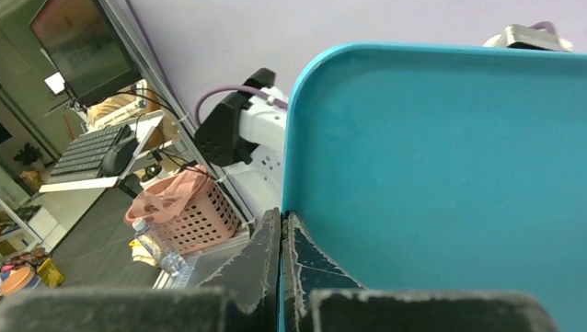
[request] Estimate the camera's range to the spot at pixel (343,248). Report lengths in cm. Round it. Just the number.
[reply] 16
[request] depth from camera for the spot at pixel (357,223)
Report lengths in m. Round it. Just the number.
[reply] 0.16
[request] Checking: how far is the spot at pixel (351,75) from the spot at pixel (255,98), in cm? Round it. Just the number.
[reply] 36
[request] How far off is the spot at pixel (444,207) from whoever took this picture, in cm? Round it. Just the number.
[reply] 15
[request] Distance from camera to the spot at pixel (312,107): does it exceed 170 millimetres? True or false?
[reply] False
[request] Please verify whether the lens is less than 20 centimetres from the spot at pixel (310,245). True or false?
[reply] True
